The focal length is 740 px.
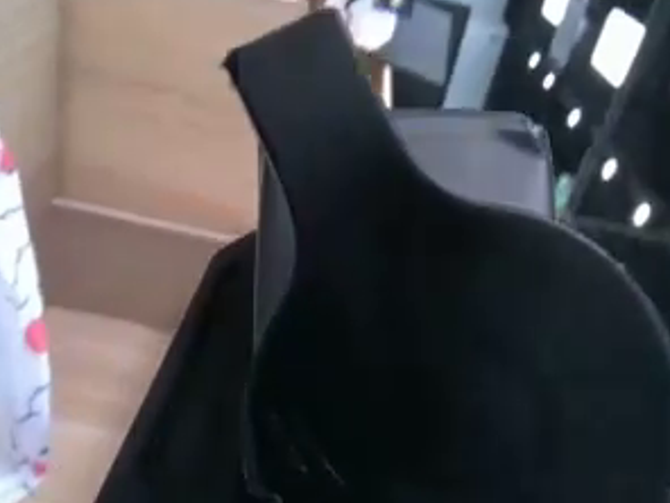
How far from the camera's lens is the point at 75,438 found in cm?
72.2

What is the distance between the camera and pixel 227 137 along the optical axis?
0.827m

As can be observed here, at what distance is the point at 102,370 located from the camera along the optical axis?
0.813 metres

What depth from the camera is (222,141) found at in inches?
32.60

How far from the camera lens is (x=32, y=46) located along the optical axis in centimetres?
73.5

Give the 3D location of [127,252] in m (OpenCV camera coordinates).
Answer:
(-0.242, 0.002, 0.859)

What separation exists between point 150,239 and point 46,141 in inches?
6.16

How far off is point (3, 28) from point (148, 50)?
0.163 metres

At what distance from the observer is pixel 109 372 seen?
0.812 m

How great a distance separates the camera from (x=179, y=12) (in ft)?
2.542

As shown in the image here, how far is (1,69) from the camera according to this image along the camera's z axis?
0.672 meters

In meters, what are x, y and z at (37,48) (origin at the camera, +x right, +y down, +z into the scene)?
(-0.297, -0.201, 0.742)

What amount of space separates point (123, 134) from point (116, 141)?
0.037ft

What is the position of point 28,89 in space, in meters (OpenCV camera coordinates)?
(-0.309, -0.162, 0.746)

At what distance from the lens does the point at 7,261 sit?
1.457 feet
